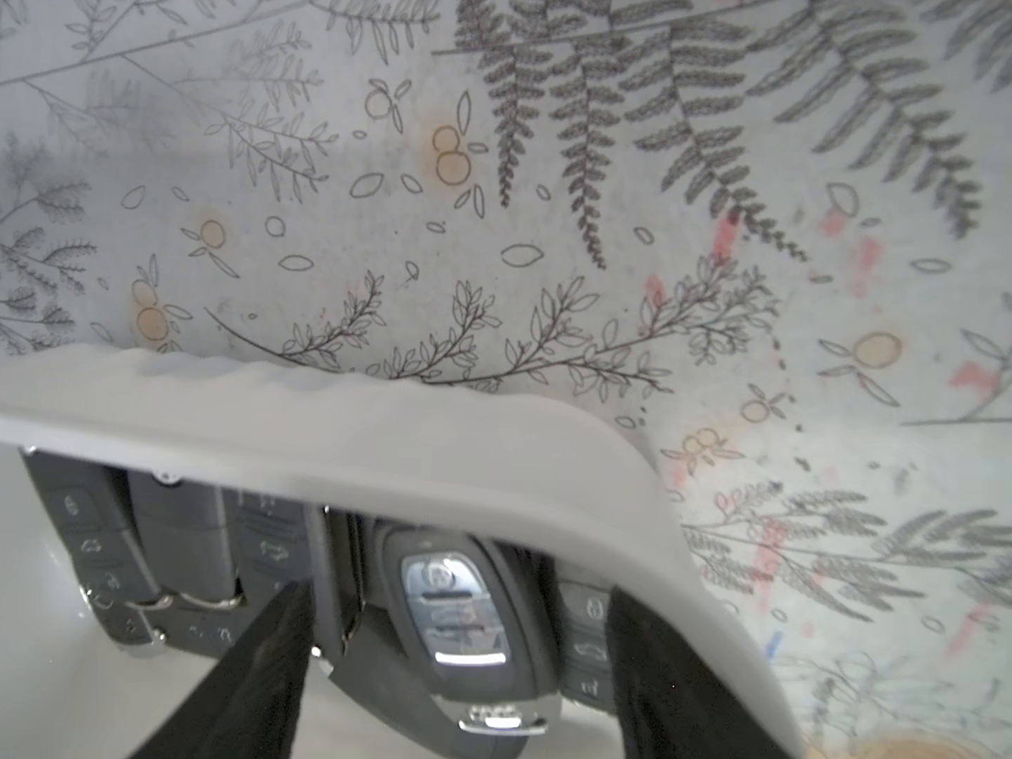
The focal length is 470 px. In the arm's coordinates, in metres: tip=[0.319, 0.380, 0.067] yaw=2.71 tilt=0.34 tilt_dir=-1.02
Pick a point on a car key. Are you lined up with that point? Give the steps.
Car key: at (460, 618)
Going straight down, the gripper lands at: (508, 473)
Offset right in the image ~ -0.006 m
Offset up in the image ~ -0.025 m
Image right, in the arm's axes = (cos(yaw), sin(yaw)) = (cos(2.71), sin(2.71)) = (-0.908, 0.418)
Image up, in the arm's axes = (-sin(yaw), cos(yaw)) = (-0.418, -0.908)
Move = offset right * image right + offset up * image up = -0.006 * (-0.908, 0.418) + (-0.025) * (-0.418, -0.908) = (0.016, 0.020) m
Goal = tip + move = (0.319, 0.380) + (0.016, 0.020) = (0.335, 0.400) m
Length of the move = sqrt(0.016**2 + 0.020**2) = 0.026 m
Lined up (within 0.02 m)? 0.026 >= 0.02, so no
